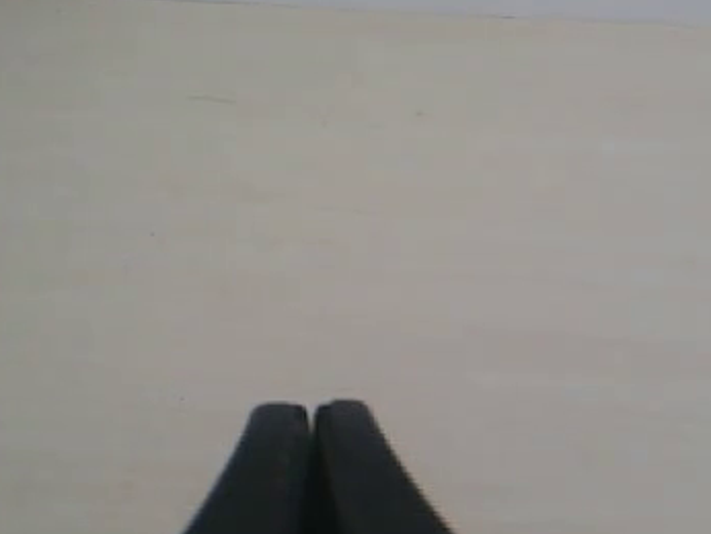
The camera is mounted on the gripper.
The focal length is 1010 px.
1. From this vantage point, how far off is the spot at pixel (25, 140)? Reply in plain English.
The depth is 48.6 centimeters.
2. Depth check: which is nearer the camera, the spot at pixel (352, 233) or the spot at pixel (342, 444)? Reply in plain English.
The spot at pixel (342, 444).
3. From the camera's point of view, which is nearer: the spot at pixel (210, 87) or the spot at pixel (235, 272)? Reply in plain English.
the spot at pixel (235, 272)
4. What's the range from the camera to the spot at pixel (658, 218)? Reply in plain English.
47.9 centimeters, roughly.
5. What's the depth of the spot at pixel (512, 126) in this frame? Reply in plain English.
Around 54.0 centimeters.
